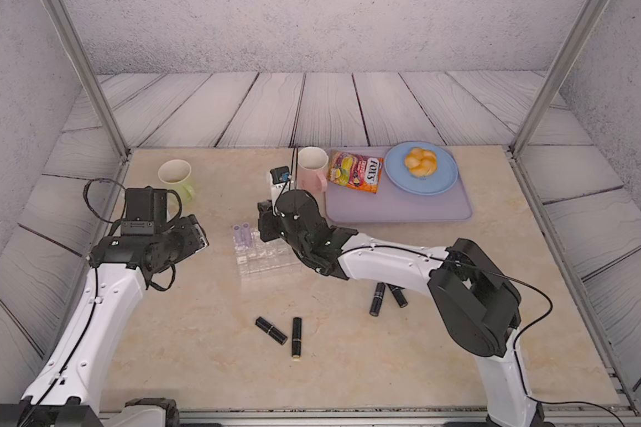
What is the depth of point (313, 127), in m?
1.22
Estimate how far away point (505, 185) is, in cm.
115.8
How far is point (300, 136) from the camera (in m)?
1.24
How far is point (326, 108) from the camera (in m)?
1.16
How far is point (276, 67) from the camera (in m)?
1.07
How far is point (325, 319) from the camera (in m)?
0.91
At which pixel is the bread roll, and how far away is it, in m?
(421, 162), 1.151 m
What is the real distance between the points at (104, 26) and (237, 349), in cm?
79.4
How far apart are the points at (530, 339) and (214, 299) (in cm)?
67.7
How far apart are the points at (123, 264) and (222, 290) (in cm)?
43.7
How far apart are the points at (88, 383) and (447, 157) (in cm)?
102.1
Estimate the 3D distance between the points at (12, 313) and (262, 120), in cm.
73.2
